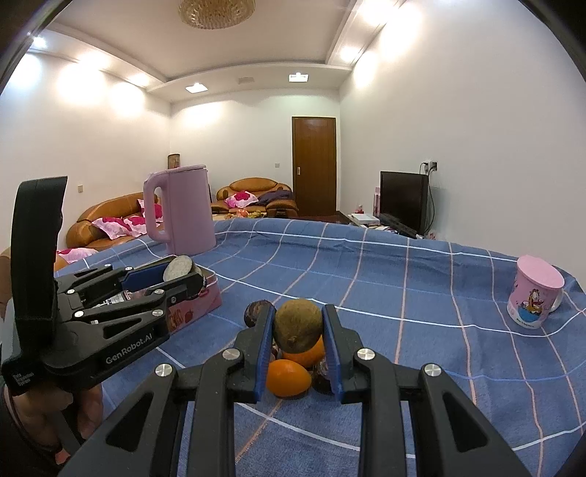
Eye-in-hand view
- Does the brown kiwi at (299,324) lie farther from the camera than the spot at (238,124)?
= No.
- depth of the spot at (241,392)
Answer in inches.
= 2.5
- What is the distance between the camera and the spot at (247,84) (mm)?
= 3347
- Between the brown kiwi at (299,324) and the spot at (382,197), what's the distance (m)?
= 2.200
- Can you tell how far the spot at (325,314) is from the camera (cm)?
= 11.1
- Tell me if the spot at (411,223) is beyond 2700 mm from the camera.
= No.
